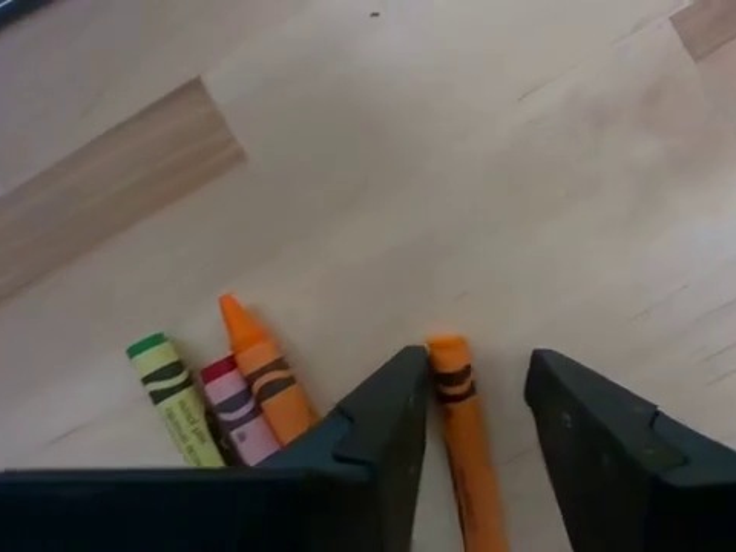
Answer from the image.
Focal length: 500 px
**Question:** In standard image coordinates, where y grows downward, which of the orange crayon at x=473, y=473 or the yellow-green crayon at x=152, y=354 has the larger y value?
1. the yellow-green crayon
2. the orange crayon
**Answer:** 2

**Question:** Copying the photo's arrangement of the orange crayon at x=473, y=473 and the yellow-green crayon at x=152, y=354 onto a shelf, which side would the yellow-green crayon at x=152, y=354 occupy, left or right?
1. right
2. left
**Answer:** 2

**Question:** Looking at this photo, which side of the orange crayon at x=473, y=473 holds the yellow-green crayon at x=152, y=354, right or left?
1. left
2. right
**Answer:** 1

**Question:** Ranking the objects by how close they appear to the image's bottom edge, closest first, does the orange crayon at x=473, y=473 rank above the yellow-green crayon at x=152, y=354?
1. no
2. yes
**Answer:** 2

